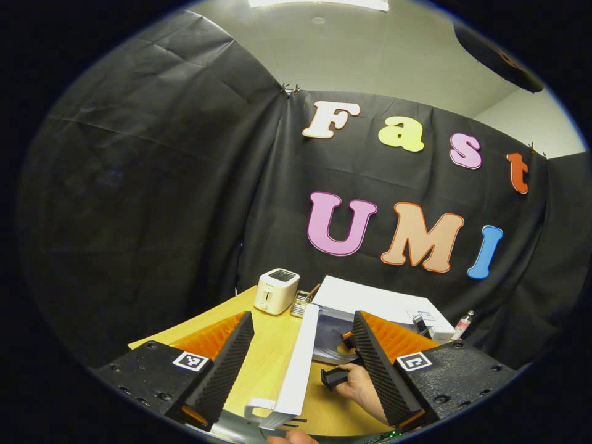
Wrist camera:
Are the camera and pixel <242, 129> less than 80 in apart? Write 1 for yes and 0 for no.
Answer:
1
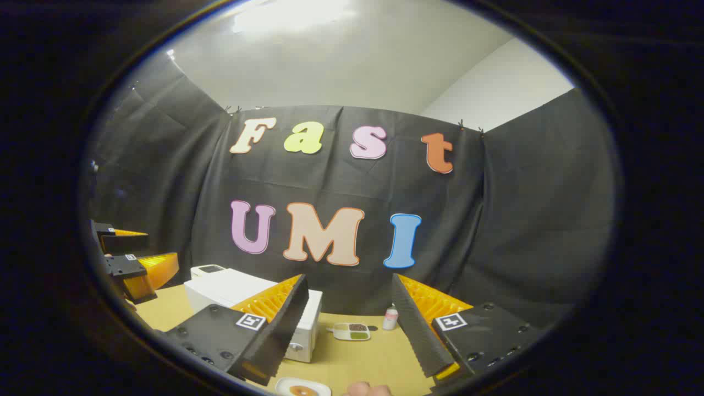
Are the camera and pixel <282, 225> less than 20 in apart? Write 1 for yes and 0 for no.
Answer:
0
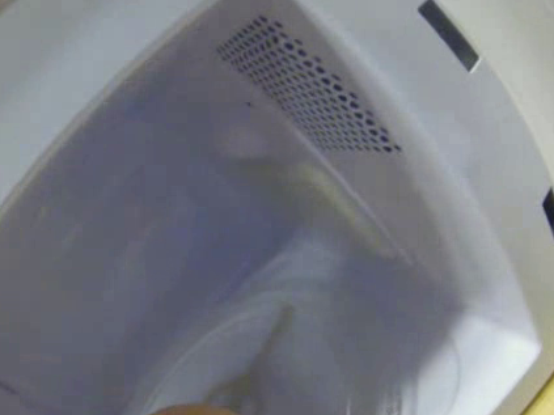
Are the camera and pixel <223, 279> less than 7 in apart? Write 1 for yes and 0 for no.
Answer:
0
